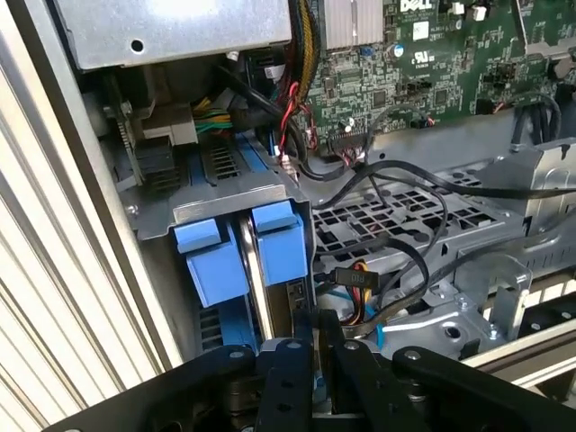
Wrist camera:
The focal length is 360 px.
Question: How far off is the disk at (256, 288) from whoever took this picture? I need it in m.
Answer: approximately 0.169 m

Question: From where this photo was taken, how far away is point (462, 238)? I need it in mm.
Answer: approximately 265 mm

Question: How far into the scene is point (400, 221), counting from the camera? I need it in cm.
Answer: approximately 29.2 cm

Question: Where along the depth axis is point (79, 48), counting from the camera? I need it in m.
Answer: approximately 0.097 m

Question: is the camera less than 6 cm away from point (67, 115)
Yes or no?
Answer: no

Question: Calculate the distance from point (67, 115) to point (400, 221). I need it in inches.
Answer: approximately 9.8 in

